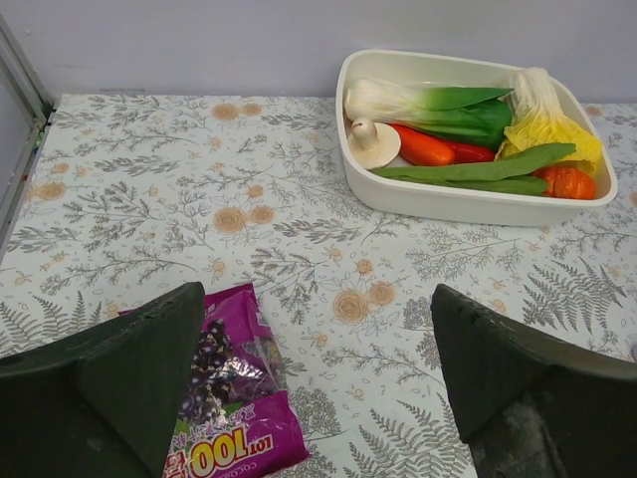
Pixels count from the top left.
farther target (point <499, 262>, point <30, 444>) - Point <499, 262>
3D distance between point <130, 455> and point <30, 444> - 35 mm
point <570, 152> / point <434, 433> distance - 363 mm
distance camera to point <570, 152> - 465 mm
point <434, 433> depth from viewpoint - 373 mm
